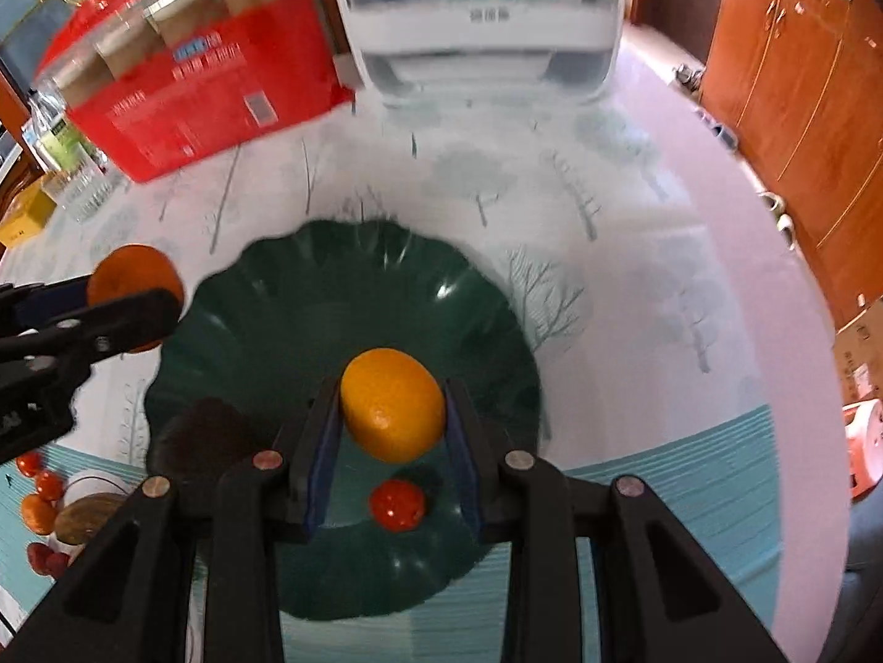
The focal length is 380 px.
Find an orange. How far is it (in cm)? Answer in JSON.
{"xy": [391, 398], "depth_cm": 10.4}
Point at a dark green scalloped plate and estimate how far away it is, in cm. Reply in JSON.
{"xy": [326, 292], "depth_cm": 24.3}
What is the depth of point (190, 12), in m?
0.23
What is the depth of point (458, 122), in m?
0.32
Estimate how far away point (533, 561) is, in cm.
4.9
